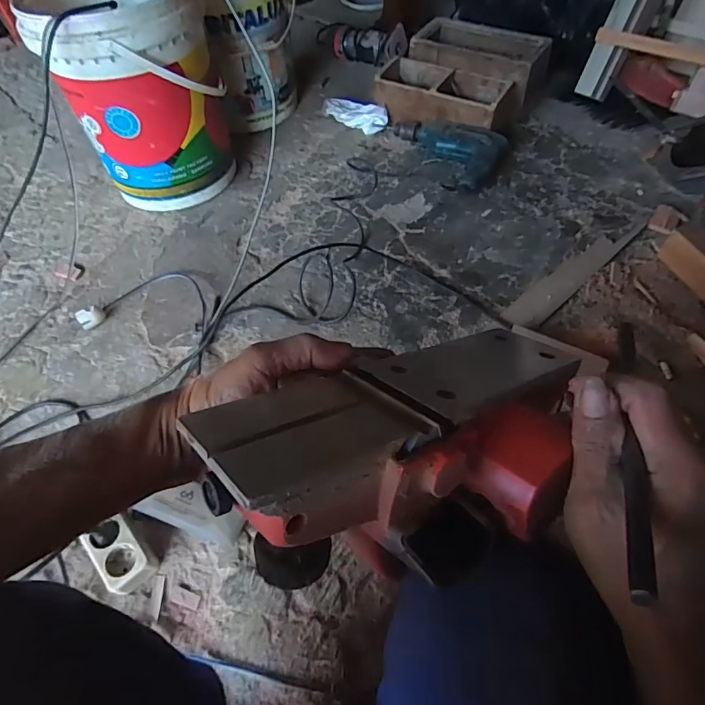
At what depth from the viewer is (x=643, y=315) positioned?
0.79m

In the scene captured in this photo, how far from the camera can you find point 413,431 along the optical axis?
245mm

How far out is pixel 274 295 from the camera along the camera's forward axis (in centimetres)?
86.8

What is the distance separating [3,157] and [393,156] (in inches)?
38.88

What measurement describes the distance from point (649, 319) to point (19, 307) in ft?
3.72

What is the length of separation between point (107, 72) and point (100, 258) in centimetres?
34.4

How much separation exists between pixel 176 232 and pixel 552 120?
2.949 feet

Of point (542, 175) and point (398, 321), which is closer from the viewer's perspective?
point (398, 321)

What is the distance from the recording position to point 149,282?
3.004 ft

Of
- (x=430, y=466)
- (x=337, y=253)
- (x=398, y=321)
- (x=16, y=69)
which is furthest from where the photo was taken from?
(x=16, y=69)

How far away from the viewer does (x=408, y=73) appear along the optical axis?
116.8 cm

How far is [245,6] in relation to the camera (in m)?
0.97

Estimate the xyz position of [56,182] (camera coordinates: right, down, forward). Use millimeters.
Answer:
(-712, -409, 1146)

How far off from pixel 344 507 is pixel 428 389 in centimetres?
9.4

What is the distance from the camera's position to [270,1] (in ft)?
3.31

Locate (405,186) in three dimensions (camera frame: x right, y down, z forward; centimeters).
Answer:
(11.4, -35.7, 102.7)

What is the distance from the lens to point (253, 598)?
591mm

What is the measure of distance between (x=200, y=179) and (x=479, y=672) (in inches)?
39.35

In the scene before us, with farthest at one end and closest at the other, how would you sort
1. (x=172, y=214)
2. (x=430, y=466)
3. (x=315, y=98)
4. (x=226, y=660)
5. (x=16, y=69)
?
(x=16, y=69), (x=315, y=98), (x=172, y=214), (x=226, y=660), (x=430, y=466)

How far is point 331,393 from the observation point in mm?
278

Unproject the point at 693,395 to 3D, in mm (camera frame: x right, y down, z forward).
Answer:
(510, 64, 714)

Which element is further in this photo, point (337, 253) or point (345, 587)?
point (337, 253)

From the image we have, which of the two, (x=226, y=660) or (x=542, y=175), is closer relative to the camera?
(x=226, y=660)
